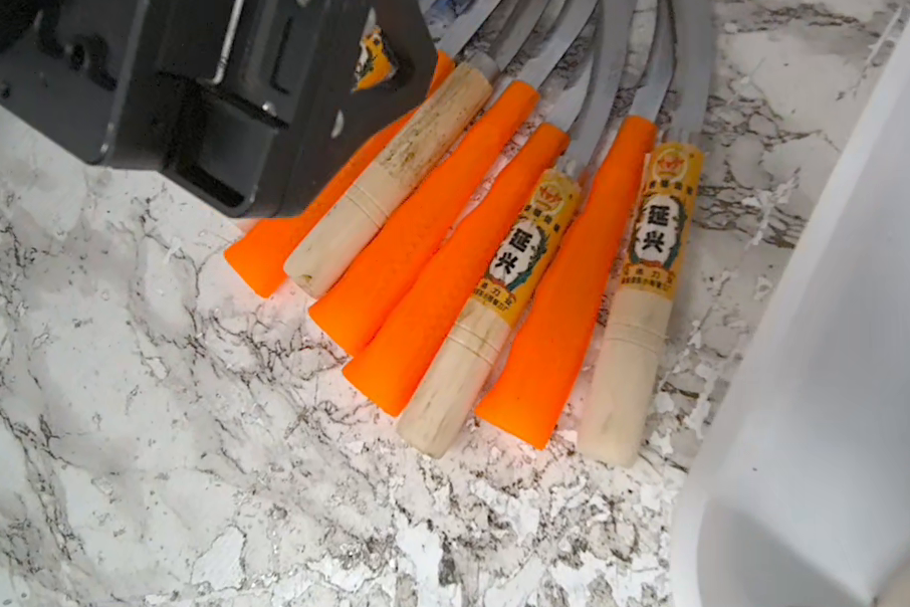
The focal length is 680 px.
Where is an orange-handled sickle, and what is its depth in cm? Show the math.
Pixel: (525, 402)
Edges: (509, 432), (648, 154)
Size in the image = √((648 - 509)² + (432 - 154)²) = 311 px
Physical size ≈ 13.0 cm
Depth = focal length · physical size / size in the image = 680 · 13.0 / 311 = 28.4 cm
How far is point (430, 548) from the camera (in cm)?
28.8
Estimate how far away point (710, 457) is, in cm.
20.5
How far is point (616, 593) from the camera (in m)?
0.267
